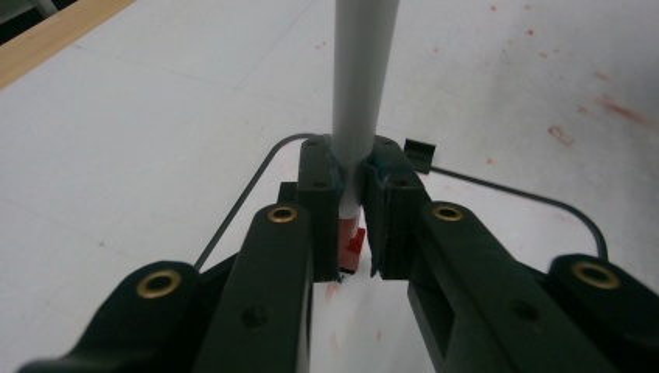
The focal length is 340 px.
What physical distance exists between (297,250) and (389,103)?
163mm

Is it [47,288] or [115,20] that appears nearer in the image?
[47,288]

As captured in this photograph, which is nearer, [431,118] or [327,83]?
[431,118]

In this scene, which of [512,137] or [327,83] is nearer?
[512,137]

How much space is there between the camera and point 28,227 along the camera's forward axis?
0.166 meters

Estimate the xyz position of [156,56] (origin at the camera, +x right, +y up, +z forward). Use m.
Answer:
(-0.128, 0.096, 0.247)

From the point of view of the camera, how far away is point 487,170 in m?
0.175

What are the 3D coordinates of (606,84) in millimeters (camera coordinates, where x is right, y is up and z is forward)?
(174, 64, 210)

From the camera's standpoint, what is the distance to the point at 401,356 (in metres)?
0.123

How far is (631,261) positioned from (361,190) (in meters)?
0.131

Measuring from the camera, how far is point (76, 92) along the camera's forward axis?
0.743 feet

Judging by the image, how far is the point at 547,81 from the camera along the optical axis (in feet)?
0.699

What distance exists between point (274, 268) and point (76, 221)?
159mm

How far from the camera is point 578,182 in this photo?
6.60 inches

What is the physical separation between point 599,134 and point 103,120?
0.292 meters

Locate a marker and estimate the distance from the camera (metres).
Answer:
(361,76), 0.074 metres

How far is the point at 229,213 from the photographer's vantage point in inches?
6.40

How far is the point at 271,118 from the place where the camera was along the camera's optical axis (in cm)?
20.4
